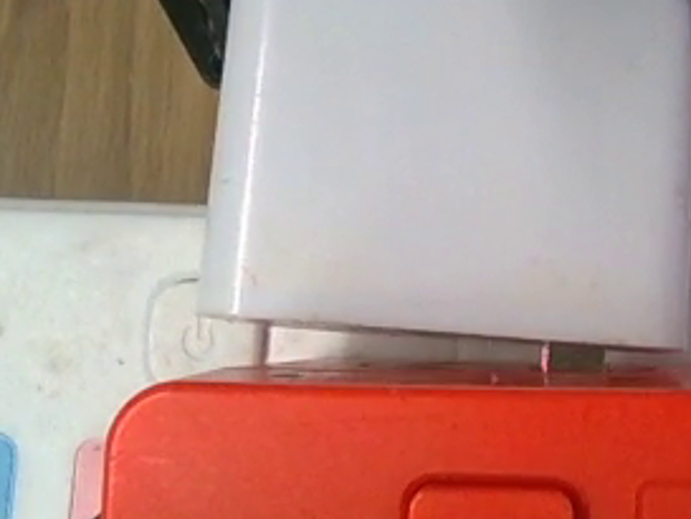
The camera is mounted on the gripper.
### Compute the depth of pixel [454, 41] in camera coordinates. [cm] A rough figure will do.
9cm.

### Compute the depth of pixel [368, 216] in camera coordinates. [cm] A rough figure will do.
9cm.

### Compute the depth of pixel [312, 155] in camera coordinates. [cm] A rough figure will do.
10cm.

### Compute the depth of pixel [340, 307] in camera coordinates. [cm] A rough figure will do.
9cm.

